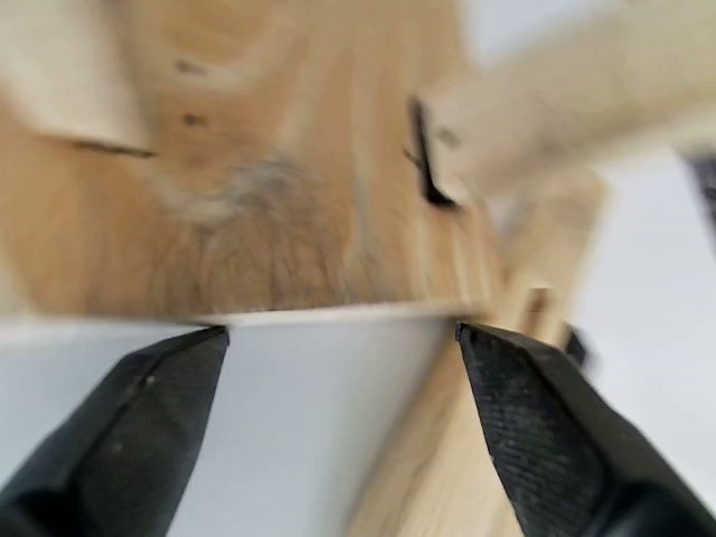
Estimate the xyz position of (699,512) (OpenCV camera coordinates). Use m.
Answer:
(0.046, 0.029, 0.043)

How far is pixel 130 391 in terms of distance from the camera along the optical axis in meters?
0.060

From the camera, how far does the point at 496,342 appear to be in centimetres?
7.9

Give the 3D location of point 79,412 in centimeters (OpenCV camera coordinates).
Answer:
(-4.8, 2.0, 6.0)

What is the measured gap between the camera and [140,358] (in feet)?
0.220

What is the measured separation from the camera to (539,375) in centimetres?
6.5

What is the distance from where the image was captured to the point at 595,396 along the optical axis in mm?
60

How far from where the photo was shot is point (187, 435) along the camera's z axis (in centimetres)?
7.5

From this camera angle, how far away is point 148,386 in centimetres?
6.3

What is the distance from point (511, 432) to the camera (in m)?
0.070

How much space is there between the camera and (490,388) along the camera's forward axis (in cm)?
8.2
